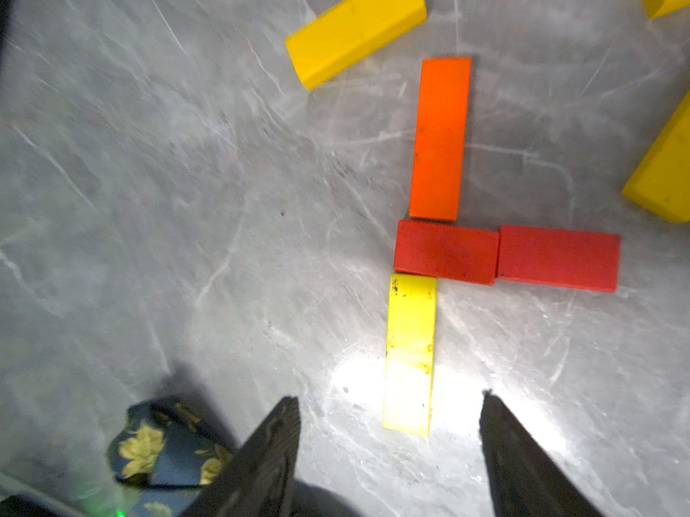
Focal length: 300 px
### fingertips to the yellow block at 383,10, forward component along the gripper's axis only?
0.164 m

### Could you estimate how far the outer red block at 440,251 is from the camera?
0.178 m

### Tell me whether the hand should shift up or down, as the wrist camera sees it, to point at the yellow block at 383,10.
up

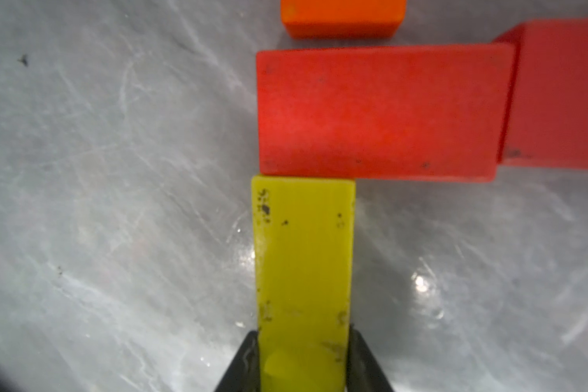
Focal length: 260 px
### fingertips to the orange block at 337,2, forward component along the gripper's axis only?
0.010 m

### Could you estimate how far the yellow block at 304,210 is from the camera?
0.071 m

### Tell me whether the hand should shift up or down, as the wrist camera sees it, to point at the yellow block at 304,210.
up

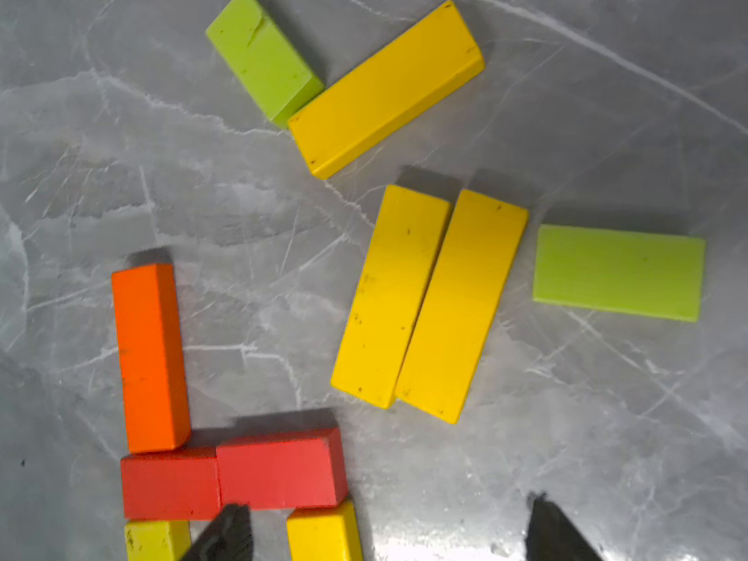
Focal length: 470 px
### fingertips to the lime green block at 629,272, forward component along the gripper's axis only?
0.101 m

### Could you estimate how far the dull yellow block at 324,553 is from the camera?
0.213 m

### Tell me whether the hand should shift up or down, as the wrist camera sees it, to point at the dull yellow block at 324,553.
down

